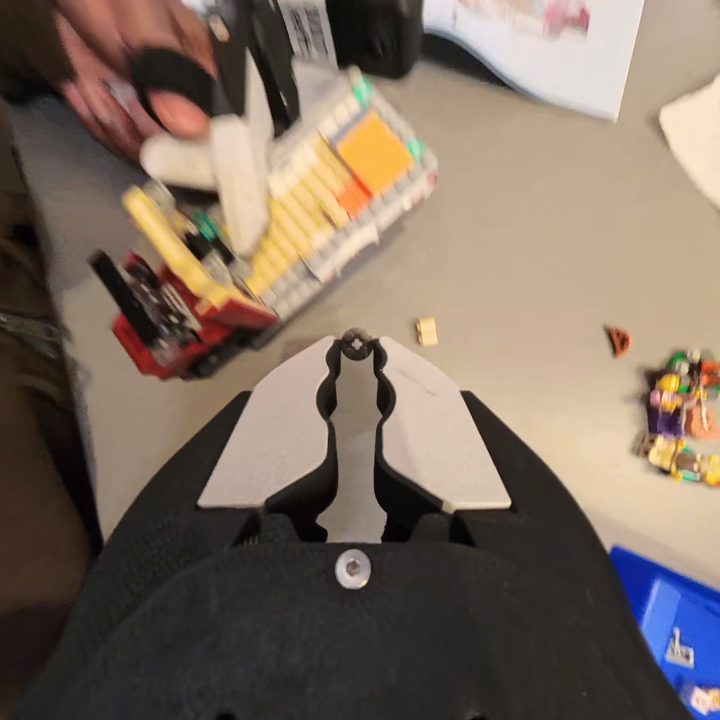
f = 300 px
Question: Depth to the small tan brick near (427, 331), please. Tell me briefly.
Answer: Close to 20.1 cm.

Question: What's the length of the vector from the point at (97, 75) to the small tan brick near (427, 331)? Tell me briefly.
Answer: roughly 24.6 cm

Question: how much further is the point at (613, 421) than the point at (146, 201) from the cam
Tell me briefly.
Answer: It's 7.6 cm farther away.

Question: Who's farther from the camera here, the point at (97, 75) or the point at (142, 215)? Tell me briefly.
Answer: It's the point at (97, 75).

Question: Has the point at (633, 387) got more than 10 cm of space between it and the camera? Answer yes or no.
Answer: yes

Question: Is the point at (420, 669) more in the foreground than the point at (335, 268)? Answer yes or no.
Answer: yes

